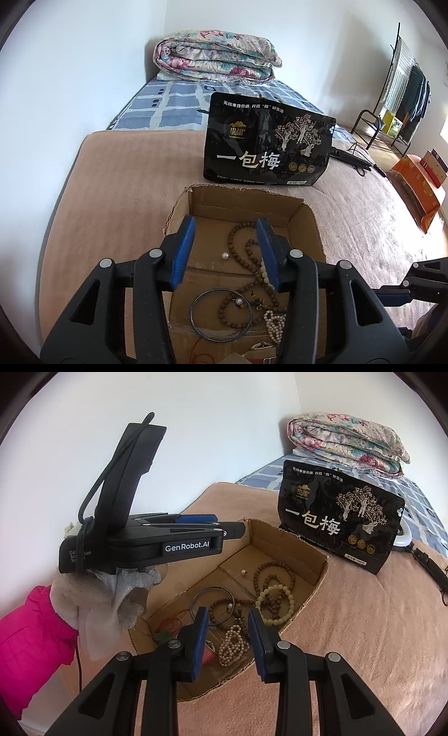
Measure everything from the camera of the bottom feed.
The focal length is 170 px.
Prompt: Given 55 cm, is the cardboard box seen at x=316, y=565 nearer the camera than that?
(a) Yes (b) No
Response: a

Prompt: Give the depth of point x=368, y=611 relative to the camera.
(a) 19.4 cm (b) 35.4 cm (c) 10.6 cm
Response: a

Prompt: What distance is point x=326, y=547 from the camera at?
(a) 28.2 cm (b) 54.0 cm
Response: a

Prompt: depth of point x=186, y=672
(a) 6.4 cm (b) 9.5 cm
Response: a

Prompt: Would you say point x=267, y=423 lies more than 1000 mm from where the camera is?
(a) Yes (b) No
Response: b

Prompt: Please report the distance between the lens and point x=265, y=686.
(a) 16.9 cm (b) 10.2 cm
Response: a

